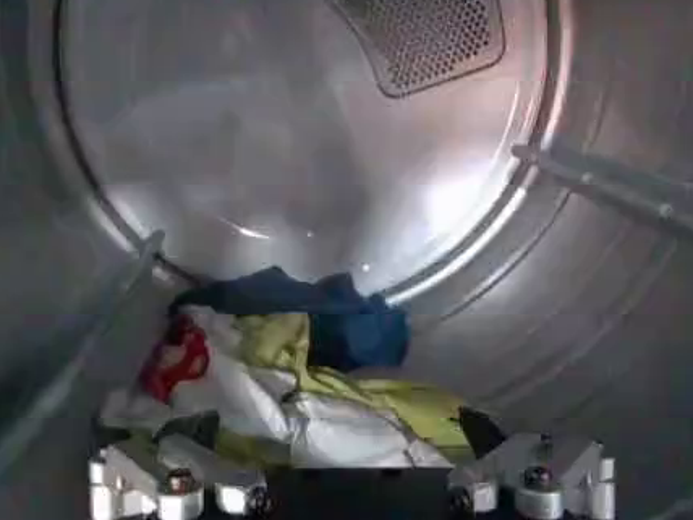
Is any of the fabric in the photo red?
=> Yes, some is red.
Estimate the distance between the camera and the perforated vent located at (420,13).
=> Approximately 60.4 centimeters.
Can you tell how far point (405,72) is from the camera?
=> Approximately 63.1 centimeters.
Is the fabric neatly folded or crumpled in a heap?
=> Crumpled in a heap.
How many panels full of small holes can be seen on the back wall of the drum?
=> There is one panel full of small holes.
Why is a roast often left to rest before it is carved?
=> Resting helps the meat keep more of its juices when it is cut.
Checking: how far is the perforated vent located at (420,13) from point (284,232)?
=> Approximately 30.5 centimeters.
